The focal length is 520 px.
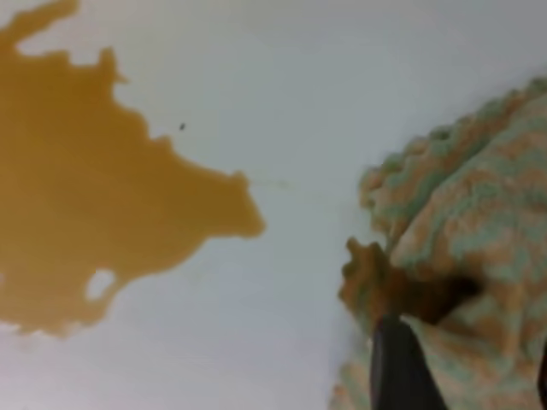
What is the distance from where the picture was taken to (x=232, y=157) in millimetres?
252

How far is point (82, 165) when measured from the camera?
0.261 metres

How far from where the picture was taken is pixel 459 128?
23.3 centimetres

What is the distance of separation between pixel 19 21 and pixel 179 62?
3.43 inches

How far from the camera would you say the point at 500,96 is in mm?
237

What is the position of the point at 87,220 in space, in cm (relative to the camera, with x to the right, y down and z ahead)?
(-8.8, 0.0, 26.0)

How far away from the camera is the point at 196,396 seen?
0.832 feet

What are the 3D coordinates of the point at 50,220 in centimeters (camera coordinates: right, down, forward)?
(-10.7, 0.0, 26.3)

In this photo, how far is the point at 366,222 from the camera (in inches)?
9.47

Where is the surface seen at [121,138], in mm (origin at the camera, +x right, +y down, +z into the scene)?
(-70, -40, 258)

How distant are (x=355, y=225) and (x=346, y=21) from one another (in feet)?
0.320

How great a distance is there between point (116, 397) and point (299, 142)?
0.155 meters

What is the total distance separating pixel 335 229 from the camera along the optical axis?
244 millimetres

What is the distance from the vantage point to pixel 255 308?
0.250m

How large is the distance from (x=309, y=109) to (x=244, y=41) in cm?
4.7

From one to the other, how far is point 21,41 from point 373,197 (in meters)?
0.193

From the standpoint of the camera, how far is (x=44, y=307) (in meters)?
0.265

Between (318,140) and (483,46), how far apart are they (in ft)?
0.280
